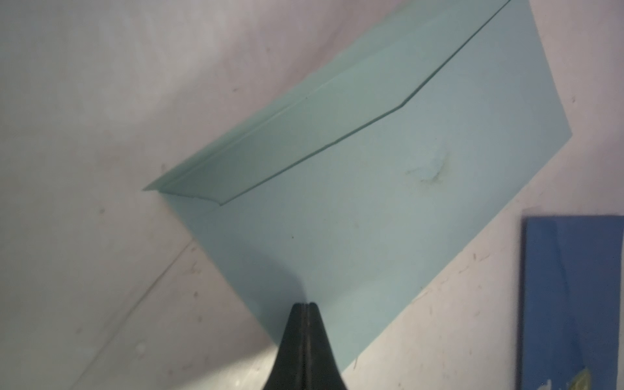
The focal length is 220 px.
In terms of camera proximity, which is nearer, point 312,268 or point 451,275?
point 312,268

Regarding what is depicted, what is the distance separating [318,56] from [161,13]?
0.062 meters

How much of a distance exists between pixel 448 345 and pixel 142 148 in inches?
6.96

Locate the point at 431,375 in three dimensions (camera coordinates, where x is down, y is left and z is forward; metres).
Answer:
(0.095, -0.069, 0.121)

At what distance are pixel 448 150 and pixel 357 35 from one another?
0.073 m

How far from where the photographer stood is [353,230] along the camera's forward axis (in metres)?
0.105

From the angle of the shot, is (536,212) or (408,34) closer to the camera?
(408,34)

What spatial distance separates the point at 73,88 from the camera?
0.076 m

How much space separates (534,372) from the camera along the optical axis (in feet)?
0.455

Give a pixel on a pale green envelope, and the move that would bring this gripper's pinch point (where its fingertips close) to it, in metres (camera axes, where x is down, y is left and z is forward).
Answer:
[371, 202], offset (-0.046, -0.031, 0.012)

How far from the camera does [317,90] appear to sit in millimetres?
99

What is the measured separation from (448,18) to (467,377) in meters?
0.189

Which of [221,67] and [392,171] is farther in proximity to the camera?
[392,171]

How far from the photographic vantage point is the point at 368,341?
0.110 metres

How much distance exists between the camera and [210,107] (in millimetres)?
88

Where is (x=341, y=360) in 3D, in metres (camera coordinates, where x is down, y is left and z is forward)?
(0.077, -0.017, 0.106)

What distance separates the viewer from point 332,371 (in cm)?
6.1

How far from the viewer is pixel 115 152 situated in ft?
0.261
